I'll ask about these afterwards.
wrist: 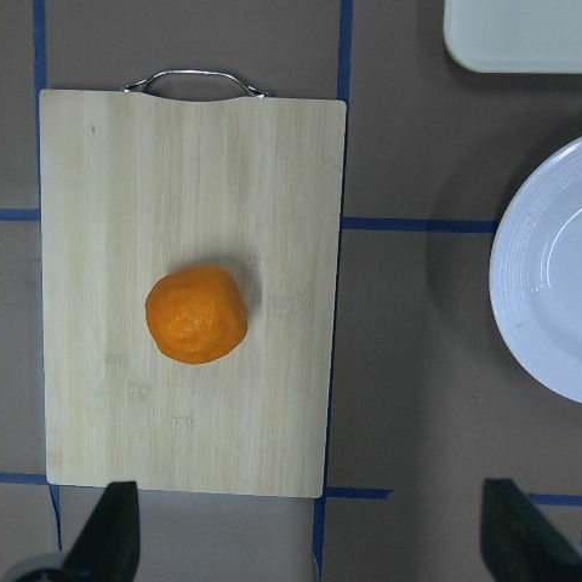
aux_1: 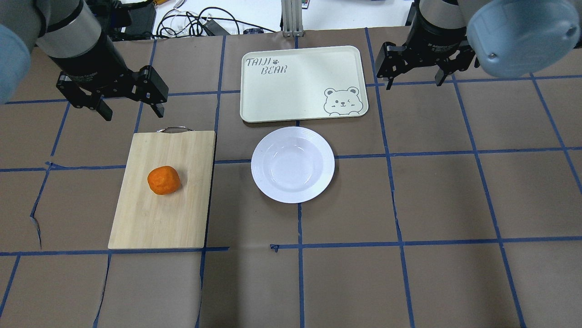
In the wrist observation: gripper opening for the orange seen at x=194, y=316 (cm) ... 7
